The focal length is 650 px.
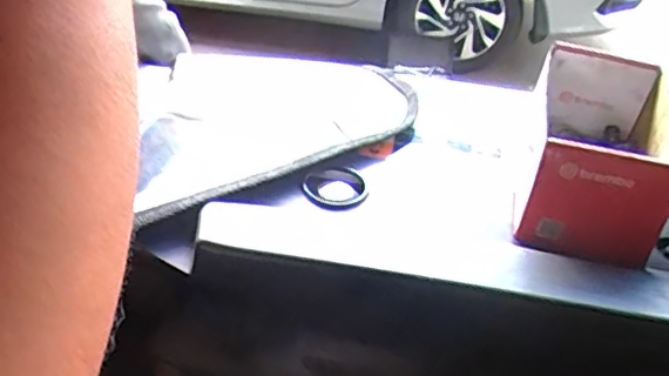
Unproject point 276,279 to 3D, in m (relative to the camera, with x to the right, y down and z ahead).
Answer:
(-0.038, 0.059, 0.426)

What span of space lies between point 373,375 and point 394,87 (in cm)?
29.3

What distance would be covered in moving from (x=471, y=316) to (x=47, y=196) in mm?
284

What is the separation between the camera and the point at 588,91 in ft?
1.820

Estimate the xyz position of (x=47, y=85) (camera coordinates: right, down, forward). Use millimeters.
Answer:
(-73, -26, 167)

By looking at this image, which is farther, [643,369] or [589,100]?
[589,100]

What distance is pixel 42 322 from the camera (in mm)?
166

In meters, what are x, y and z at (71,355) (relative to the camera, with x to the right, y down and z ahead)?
(-0.071, 0.045, 0.176)

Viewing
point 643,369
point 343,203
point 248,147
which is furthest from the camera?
point 248,147

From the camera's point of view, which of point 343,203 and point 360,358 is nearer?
point 360,358

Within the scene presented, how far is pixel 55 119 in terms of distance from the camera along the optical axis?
16.9 centimetres

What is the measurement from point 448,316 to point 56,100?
286 millimetres

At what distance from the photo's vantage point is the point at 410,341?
420mm

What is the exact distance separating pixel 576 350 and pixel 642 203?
0.111 m

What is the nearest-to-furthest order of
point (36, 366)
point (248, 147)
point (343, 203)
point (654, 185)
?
point (36, 366) < point (654, 185) < point (343, 203) < point (248, 147)

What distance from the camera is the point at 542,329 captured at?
0.378 meters

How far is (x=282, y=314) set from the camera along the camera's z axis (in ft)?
1.442

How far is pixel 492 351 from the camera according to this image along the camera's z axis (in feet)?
1.306

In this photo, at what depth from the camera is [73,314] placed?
6.87 inches

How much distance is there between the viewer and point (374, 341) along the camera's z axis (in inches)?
17.02

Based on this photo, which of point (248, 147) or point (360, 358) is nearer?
point (360, 358)

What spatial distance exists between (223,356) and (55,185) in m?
0.273

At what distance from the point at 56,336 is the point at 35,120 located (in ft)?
0.184
